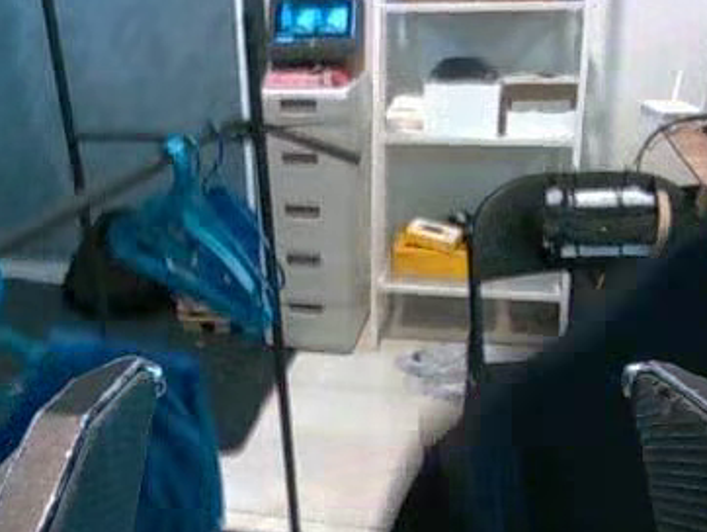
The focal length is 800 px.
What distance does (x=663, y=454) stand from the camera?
99 mm

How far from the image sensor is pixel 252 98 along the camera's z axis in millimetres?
1085

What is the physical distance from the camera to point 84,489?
0.257ft

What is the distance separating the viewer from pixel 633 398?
0.111 m

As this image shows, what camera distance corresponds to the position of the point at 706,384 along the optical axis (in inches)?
3.97
